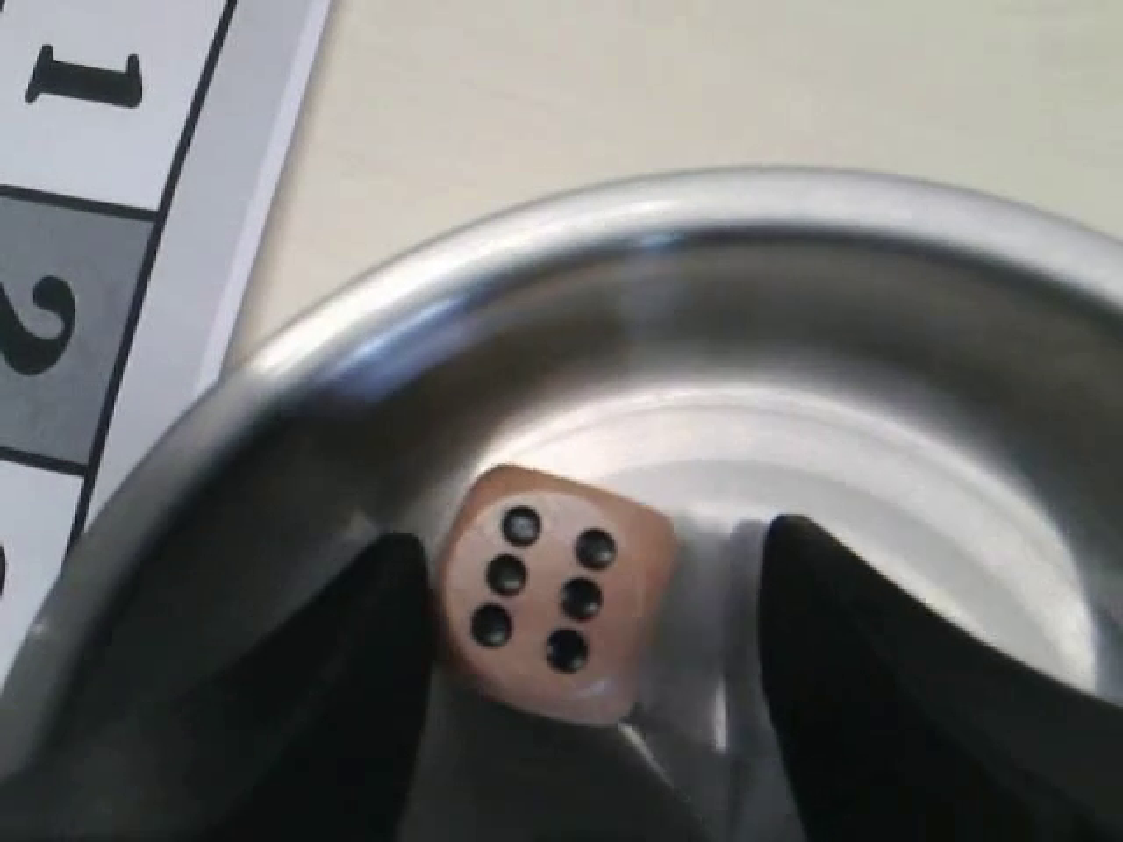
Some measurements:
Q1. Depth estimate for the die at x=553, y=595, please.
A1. roughly 4.4in

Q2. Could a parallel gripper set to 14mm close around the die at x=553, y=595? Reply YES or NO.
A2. NO

